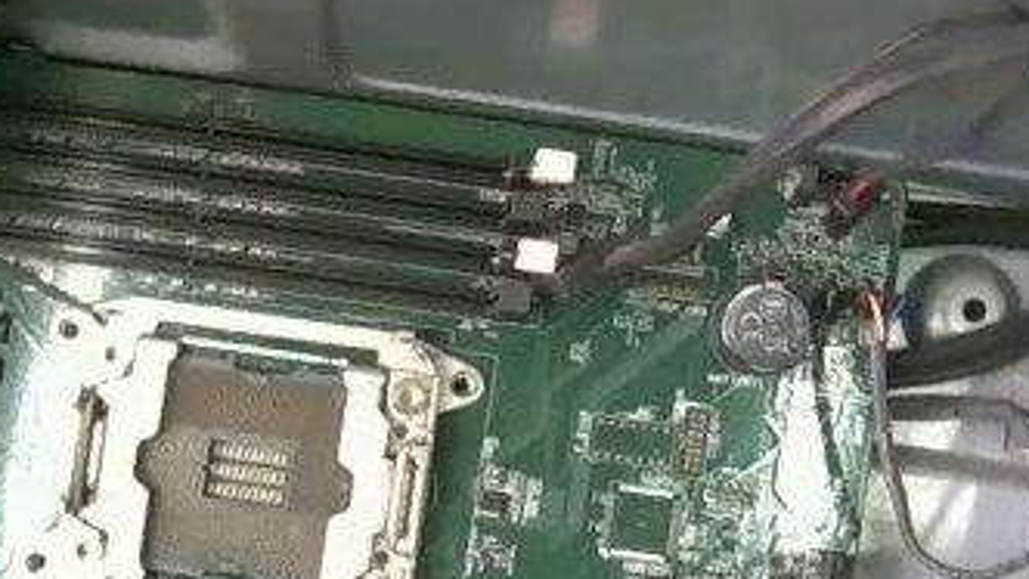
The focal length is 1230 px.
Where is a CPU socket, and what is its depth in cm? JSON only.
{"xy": [246, 500], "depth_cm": 28.9}
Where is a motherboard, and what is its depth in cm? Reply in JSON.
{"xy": [156, 459], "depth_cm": 29.0}
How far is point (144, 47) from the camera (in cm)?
28.8
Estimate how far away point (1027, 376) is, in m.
0.302
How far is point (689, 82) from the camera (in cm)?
25.4
